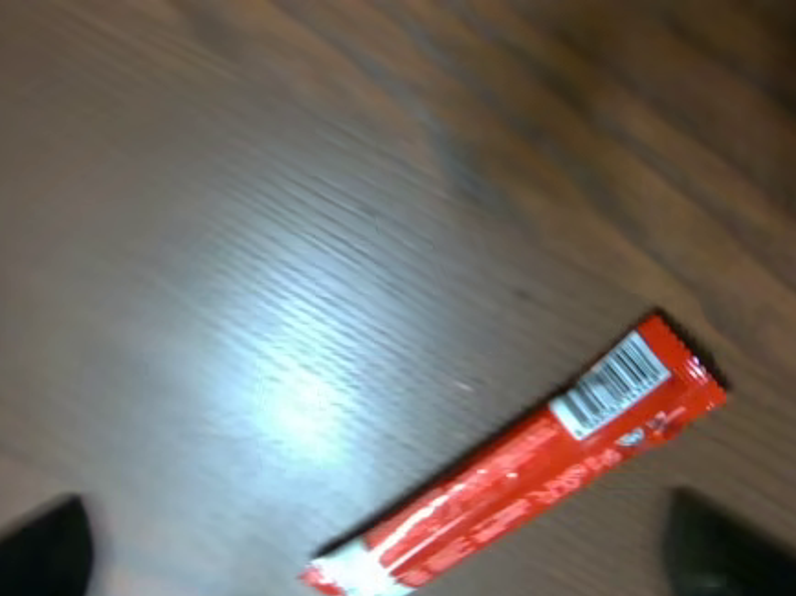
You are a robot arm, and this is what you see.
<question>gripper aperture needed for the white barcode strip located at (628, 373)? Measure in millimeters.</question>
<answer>Somewhere near 15 millimetres.</answer>
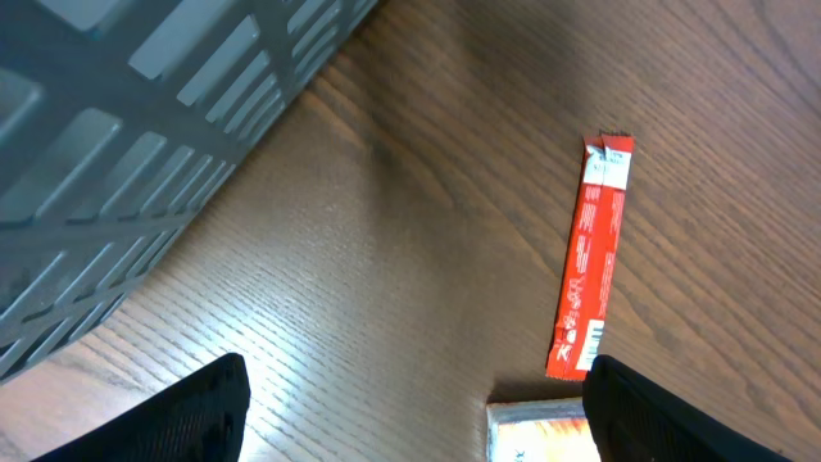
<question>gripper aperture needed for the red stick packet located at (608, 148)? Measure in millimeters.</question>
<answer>Somewhere near 29 millimetres.</answer>
